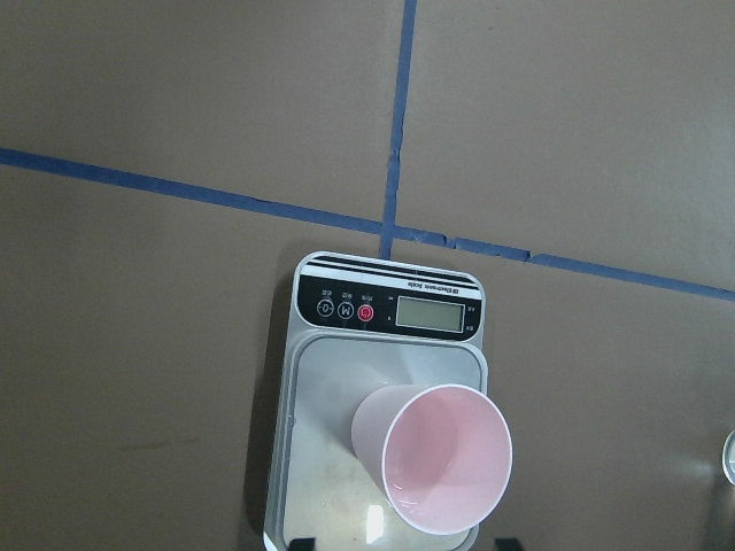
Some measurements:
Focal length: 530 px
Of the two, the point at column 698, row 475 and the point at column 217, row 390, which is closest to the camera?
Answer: It's the point at column 217, row 390.
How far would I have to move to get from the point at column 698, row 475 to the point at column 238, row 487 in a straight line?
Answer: Close to 416 millimeters.
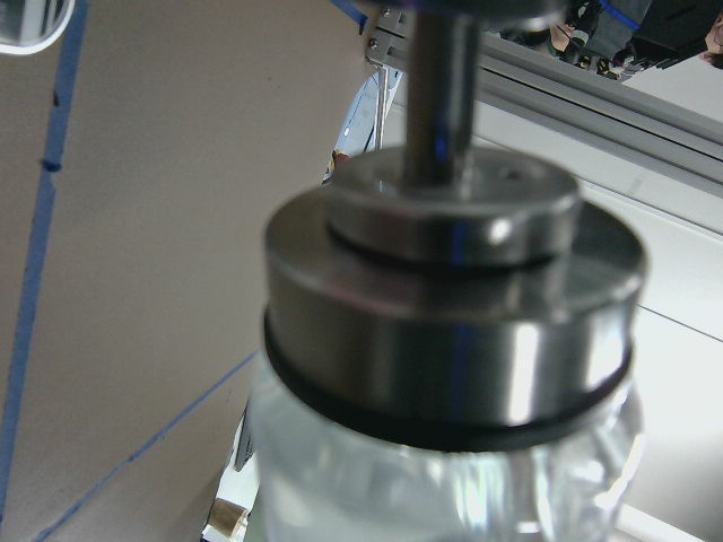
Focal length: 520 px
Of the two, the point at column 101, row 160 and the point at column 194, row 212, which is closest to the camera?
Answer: It's the point at column 101, row 160.
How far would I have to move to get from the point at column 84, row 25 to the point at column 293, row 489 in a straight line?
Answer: Close to 236 millimeters.
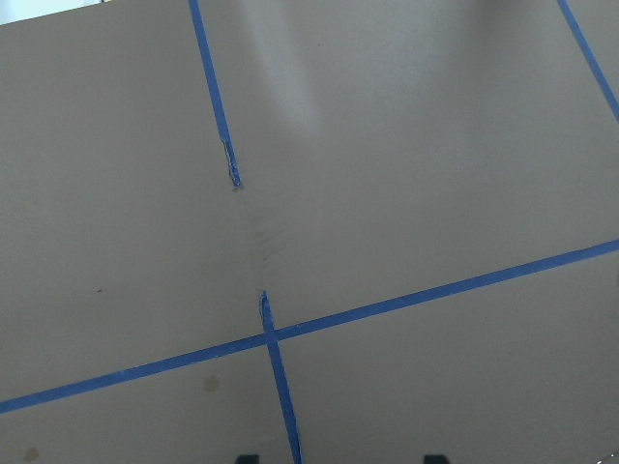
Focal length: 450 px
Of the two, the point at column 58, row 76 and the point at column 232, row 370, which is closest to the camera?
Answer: It's the point at column 232, row 370.
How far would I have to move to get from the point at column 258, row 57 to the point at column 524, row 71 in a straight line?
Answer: Close to 283 millimeters.
